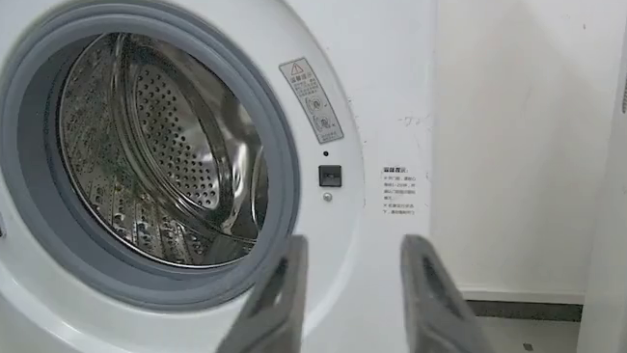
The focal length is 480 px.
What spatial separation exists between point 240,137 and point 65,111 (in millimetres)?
320

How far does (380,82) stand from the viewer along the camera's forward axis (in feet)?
1.347

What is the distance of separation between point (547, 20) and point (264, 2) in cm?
59.2

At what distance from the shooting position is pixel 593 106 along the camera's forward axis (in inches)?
32.44

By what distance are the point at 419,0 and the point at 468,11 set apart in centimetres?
50.6

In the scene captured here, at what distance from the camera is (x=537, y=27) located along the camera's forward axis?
2.667 feet

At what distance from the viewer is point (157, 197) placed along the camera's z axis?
0.921 metres

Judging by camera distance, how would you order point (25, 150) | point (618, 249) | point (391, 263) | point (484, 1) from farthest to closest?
point (484, 1), point (618, 249), point (25, 150), point (391, 263)

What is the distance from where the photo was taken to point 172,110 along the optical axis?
2.933 ft

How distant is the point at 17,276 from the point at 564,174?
34.86 inches

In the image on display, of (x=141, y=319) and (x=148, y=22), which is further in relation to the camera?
(x=141, y=319)

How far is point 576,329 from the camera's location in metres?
0.929

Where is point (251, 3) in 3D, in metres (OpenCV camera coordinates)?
(-0.053, -0.150, 0.433)

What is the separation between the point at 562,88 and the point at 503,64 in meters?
0.114

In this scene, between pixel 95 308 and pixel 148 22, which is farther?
pixel 95 308

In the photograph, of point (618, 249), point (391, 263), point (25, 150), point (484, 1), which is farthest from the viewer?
point (484, 1)

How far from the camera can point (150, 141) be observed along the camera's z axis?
36.76 inches

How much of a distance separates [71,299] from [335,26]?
1.477 feet

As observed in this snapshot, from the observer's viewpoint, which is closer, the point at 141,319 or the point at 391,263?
the point at 391,263

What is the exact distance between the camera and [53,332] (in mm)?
582

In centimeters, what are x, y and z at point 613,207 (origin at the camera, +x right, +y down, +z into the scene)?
(44.9, 4.5, 67.8)

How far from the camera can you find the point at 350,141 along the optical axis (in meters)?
0.447

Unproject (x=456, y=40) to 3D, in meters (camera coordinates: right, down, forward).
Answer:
(0.254, -0.239, 0.847)
